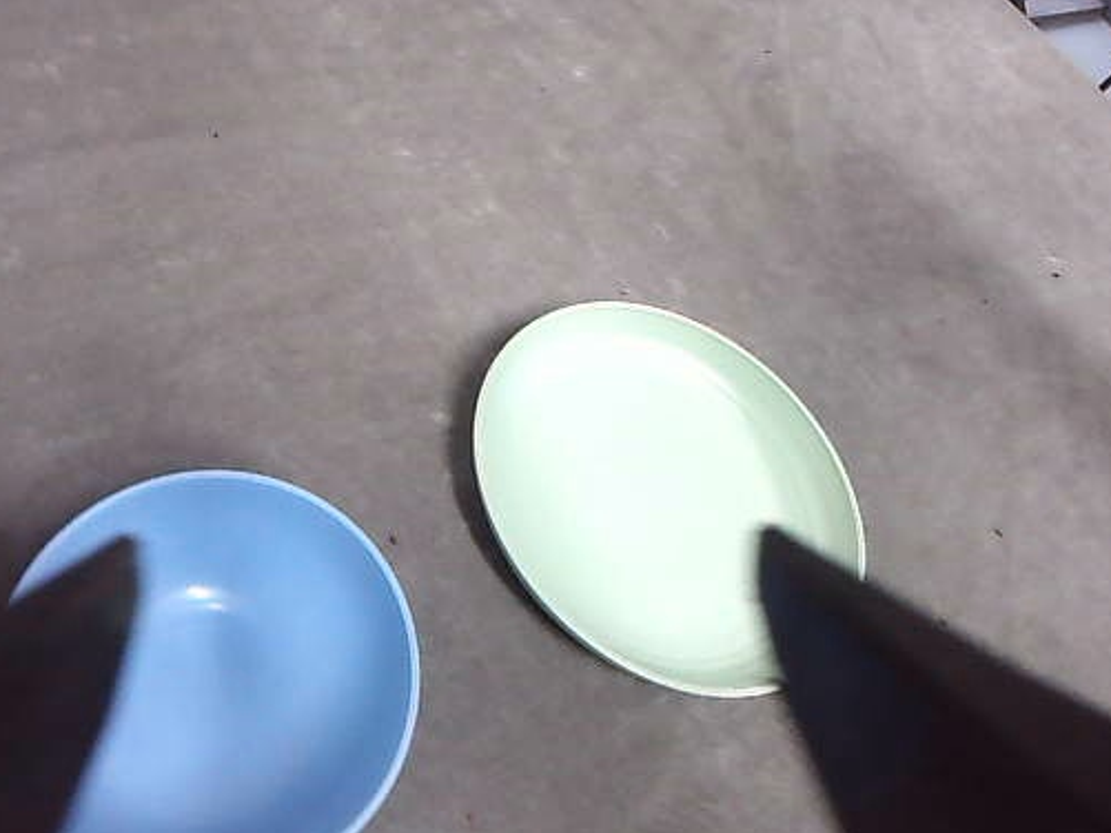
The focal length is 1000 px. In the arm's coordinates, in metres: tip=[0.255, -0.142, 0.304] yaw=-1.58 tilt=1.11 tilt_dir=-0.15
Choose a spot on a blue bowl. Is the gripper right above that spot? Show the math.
Blue bowl: at (245, 659)
Going straight down, the gripper lands: below the picture
Error right in the picture ≈ -0.005 m
Error up in the picture ≈ 0.097 m
Picture right, in the arm's axes = (cos(yaw), sin(yaw)) = (cos(-1.58), sin(-1.58)) = (-0.009, -1.000)
Picture up, in the arm's axes = (-sin(yaw), cos(yaw)) = (1.000, -0.009)
Move = error right · picture right + error up · picture up = -0.005 · (-0.009, -1.000) + 0.097 · (1.000, -0.009) = (0.097, 0.004) m
Target = tip + move = (0.255, -0.142) + (0.097, 0.004) = (0.352, -0.138) m
Length of the move = √(0.097² + 0.004²) = 0.097 m
Lined up (within 0.02 m)? 0.097 ≥ 0.02, so no
